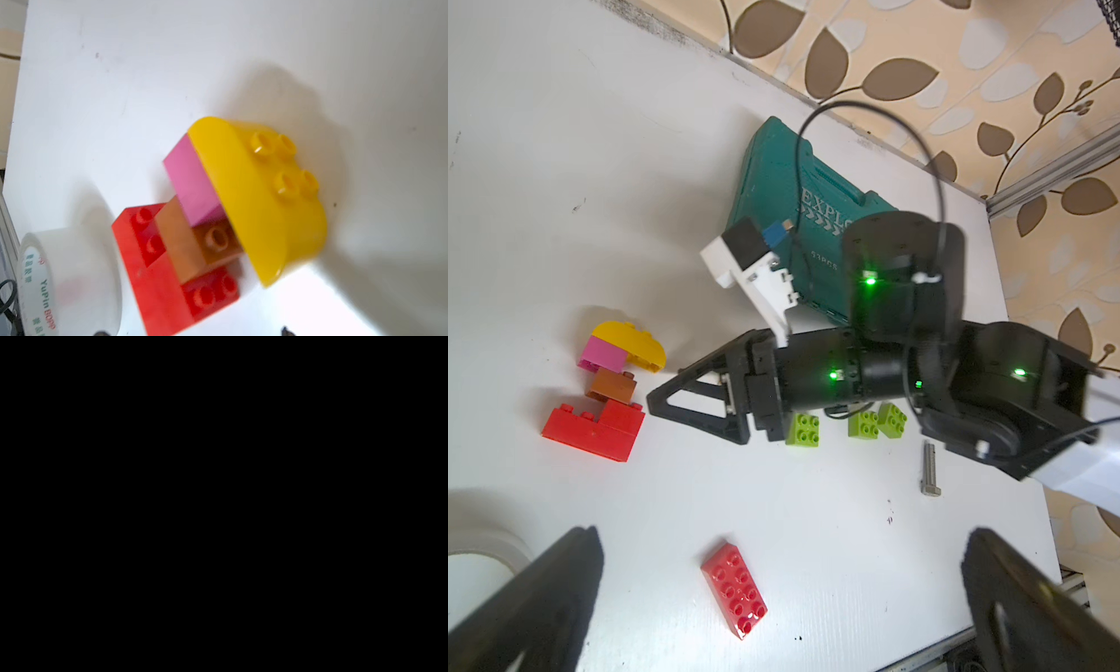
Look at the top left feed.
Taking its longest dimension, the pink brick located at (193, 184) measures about 3 cm.
